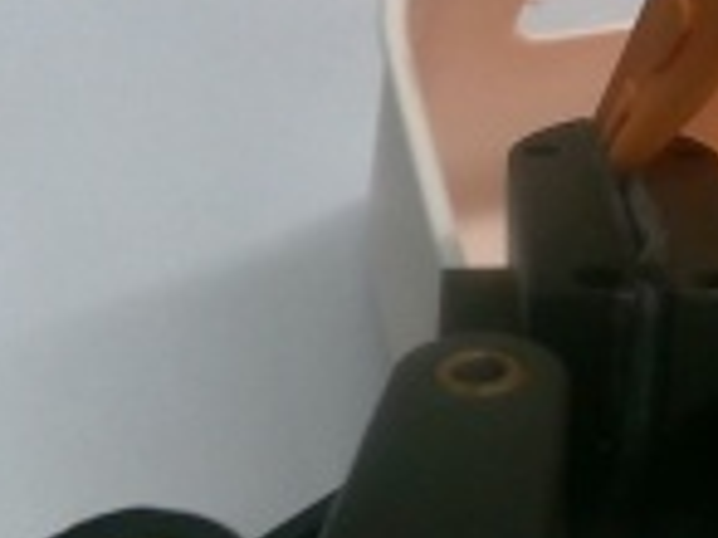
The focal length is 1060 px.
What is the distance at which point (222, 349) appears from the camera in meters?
0.21

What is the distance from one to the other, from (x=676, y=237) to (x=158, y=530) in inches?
1.99

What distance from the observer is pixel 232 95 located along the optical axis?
221 millimetres

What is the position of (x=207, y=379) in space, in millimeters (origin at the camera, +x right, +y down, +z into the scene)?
(-28, 21, 207)

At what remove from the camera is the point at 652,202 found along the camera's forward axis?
0.10 m

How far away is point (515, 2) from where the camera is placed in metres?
0.16

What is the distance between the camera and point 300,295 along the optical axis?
0.21m

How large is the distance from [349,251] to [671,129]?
0.12 m

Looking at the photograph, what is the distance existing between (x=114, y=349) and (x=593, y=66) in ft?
0.34

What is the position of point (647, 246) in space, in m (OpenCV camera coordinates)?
(0.026, -0.002, 0.093)

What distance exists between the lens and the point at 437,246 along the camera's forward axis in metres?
0.11

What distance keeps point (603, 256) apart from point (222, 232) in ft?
0.43

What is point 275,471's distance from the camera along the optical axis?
204 millimetres

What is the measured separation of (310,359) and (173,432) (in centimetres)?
2.8

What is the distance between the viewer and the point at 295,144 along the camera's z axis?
0.721 ft

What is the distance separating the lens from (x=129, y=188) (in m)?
0.21

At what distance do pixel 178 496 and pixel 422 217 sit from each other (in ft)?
0.33

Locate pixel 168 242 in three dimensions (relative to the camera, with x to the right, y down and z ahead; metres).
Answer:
(-0.036, -0.005, 0.213)
